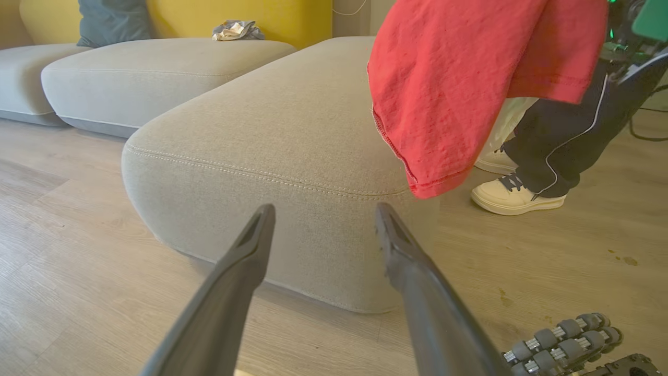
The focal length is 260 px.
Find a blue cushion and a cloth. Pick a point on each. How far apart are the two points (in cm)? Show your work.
Blue cushion: at (115, 21), depth ≈ 125.4 cm
Cloth: at (235, 29), depth ≈ 105.3 cm
Difference across the image ≈ 73.7 cm
Depth difference = 125.4 - 105.3 = 20.1 cm
Total distance = √(difference across the image² + depth difference²) = √(73.7² + 20.1²) = 76.4 cm
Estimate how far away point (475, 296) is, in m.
0.56
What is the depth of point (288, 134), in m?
0.39
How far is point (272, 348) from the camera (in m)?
0.48
